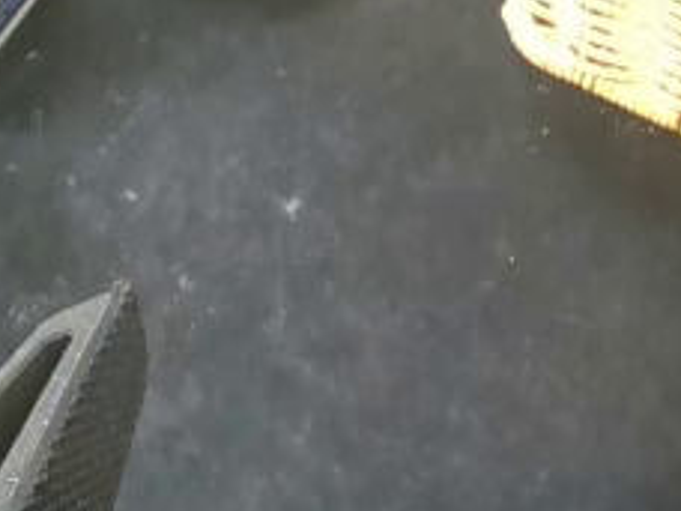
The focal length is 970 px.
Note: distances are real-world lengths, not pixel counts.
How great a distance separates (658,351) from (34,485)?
0.171 metres

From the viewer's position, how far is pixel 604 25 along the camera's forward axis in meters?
0.247

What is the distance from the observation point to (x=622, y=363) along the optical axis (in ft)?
0.749

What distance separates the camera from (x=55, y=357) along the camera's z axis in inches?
4.44

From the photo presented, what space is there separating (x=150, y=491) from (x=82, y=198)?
9.8 centimetres

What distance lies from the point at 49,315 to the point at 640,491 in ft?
0.554

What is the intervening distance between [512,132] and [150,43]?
124mm

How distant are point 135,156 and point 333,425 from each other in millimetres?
111

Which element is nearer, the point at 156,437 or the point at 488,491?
the point at 488,491

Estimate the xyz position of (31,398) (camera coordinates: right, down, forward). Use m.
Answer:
(-0.033, 0.015, 0.105)

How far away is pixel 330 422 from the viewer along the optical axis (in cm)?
24.1

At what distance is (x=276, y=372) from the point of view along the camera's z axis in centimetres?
25.2

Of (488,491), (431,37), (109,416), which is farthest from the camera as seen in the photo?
(431,37)

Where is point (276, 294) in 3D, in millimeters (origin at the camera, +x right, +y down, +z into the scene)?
(-17, 11, 264)

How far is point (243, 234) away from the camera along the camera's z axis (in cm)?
27.7

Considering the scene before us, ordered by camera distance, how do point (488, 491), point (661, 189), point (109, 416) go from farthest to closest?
point (661, 189)
point (488, 491)
point (109, 416)

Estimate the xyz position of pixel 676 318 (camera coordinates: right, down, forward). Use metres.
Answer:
(0.082, 0.015, 0.231)

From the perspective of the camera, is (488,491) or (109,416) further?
(488,491)

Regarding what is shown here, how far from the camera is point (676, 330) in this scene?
0.229 metres

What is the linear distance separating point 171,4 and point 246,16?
28 millimetres

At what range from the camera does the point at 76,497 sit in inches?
4.05

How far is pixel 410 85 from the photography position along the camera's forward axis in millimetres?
289

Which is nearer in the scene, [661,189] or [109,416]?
[109,416]
